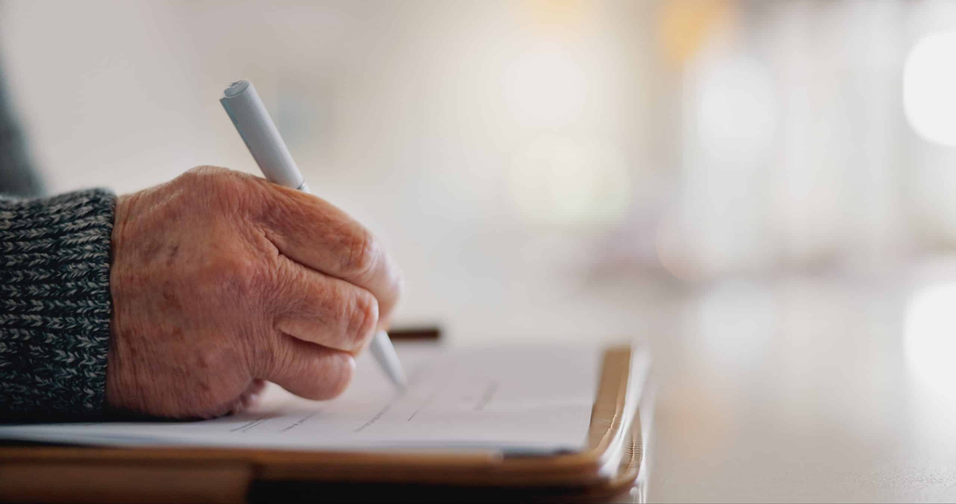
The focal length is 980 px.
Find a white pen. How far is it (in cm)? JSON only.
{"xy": [291, 178], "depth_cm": 38.4}
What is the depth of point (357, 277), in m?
0.395
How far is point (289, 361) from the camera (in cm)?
38.3
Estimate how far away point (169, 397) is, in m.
0.367
